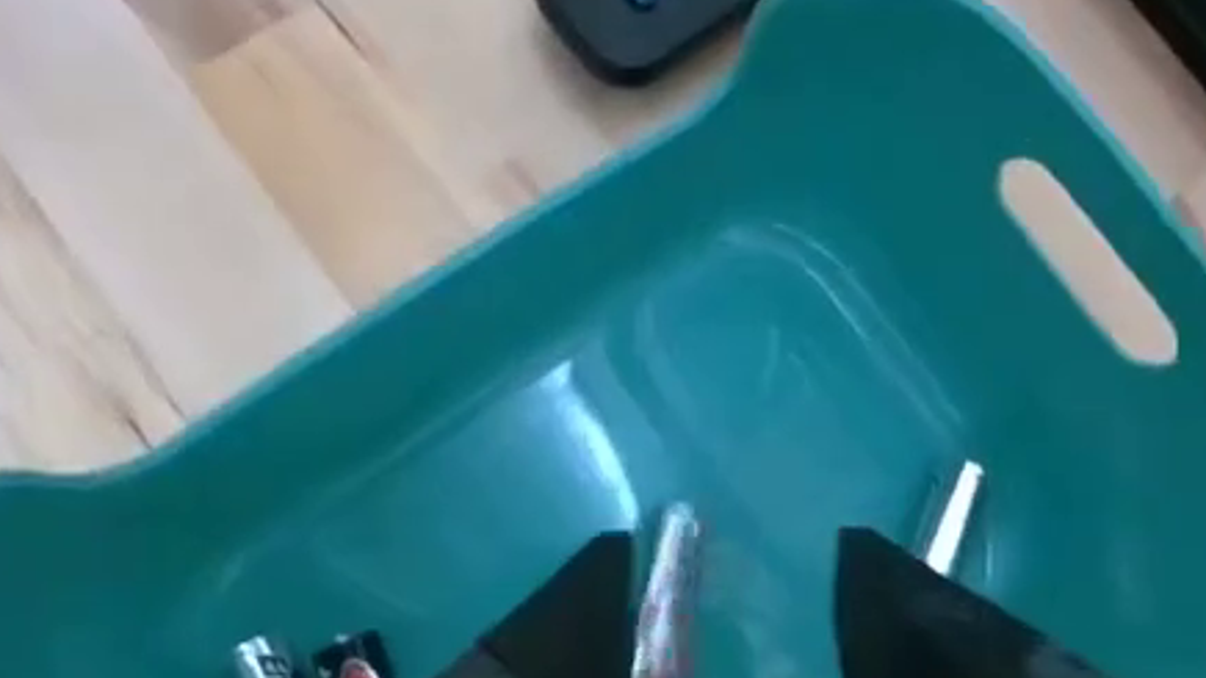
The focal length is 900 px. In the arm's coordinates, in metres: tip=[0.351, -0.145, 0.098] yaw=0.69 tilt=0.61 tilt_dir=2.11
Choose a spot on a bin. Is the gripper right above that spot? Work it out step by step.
Bin: at (78, 568)
Spot straight below the gripper: (647, 602)
Gap right in the image ≈ -0.103 m
Gap up in the image ≈ 0.003 m
Image right, in the arm's axes = (cos(yaw), sin(yaw)) = (cos(0.69), sin(0.69)) = (0.771, 0.637)
Image up, in the arm's axes = (-sin(yaw), cos(yaw)) = (-0.637, 0.771)
Move = gap right · image right + gap up · image up = -0.103 · (0.771, 0.637) + 0.003 · (-0.637, 0.771) = (-0.081, -0.063) m
New position = tip + move = (0.351, -0.145) + (-0.081, -0.063) = (0.270, -0.208) m
Distance to move = √((-0.081)² + (-0.063)²) = 0.103 m
Lined up (within 0.02 m)? 0.103 ≥ 0.02, so no
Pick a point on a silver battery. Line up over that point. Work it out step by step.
Silver battery: at (665, 590)
Spot straight below the gripper: (647, 602)
Gap right in the image ≈ 0.003 m
Gap up in the image ≈ 0.002 m
Image right, in the arm's axes = (cos(yaw), sin(yaw)) = (cos(0.69), sin(0.69)) = (0.771, 0.637)
Image up, in the arm's axes = (-sin(yaw), cos(yaw)) = (-0.637, 0.771)
Move = gap right · image right + gap up · image up = 0.003 · (0.771, 0.637) + 0.002 · (-0.637, 0.771) = (0.001, 0.003) m
New position = tip + move = (0.351, -0.145) + (0.001, 0.003) = (0.352, -0.142) m
Distance to move = √(0.001² + 0.003²) = 0.003 m
Lined up already (within 0.02 m)? 0.003 < 0.02, so yes
